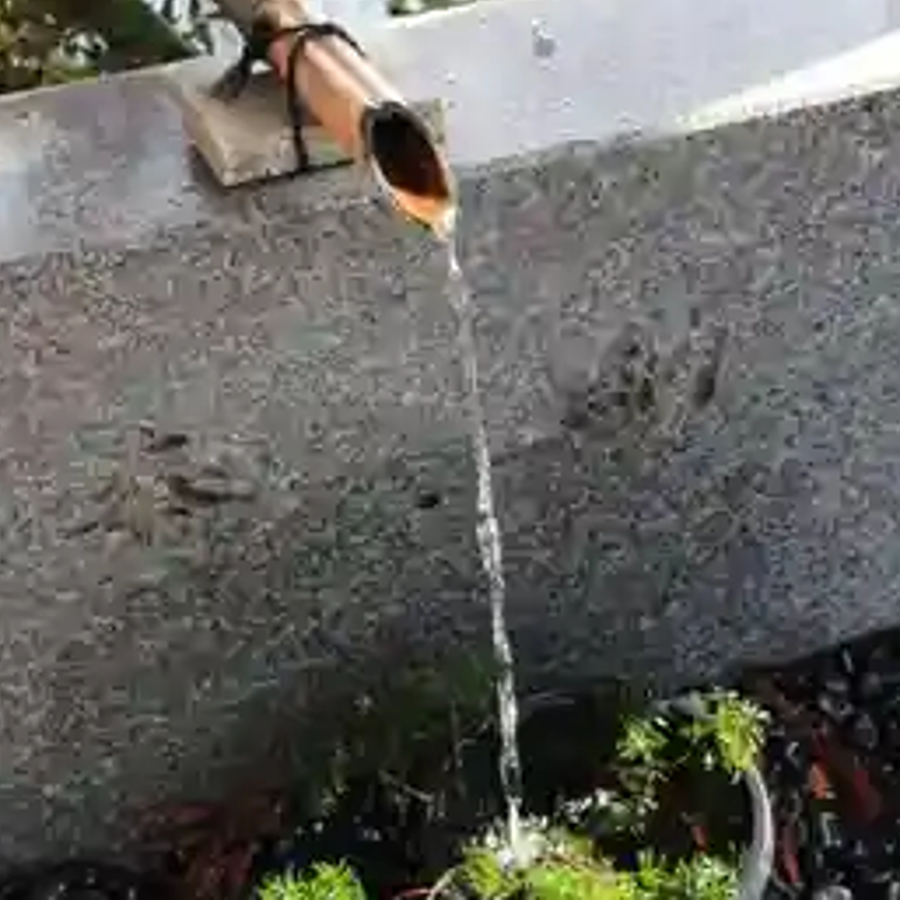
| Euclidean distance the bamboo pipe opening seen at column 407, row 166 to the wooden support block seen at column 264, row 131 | 0.09 m |
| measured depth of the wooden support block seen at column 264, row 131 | 1.45 m |
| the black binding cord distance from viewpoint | 1.43 m |
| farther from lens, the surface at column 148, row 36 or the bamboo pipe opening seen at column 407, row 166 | the surface at column 148, row 36 |
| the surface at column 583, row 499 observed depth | 1.65 m |
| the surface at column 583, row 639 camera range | 1.75 m |
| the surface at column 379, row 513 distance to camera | 1.60 m |
